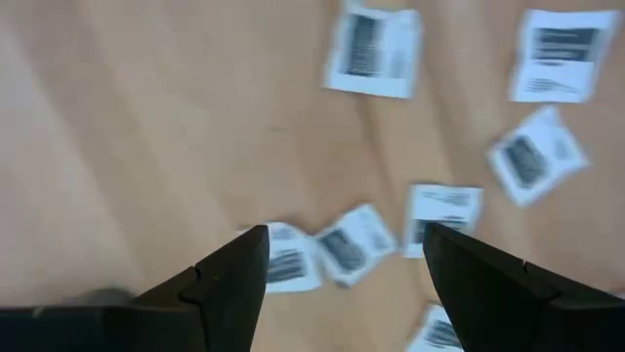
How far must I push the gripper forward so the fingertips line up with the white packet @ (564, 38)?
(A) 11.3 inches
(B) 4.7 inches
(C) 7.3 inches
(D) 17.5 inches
B
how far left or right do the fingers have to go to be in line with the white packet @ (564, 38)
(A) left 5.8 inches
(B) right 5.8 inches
B
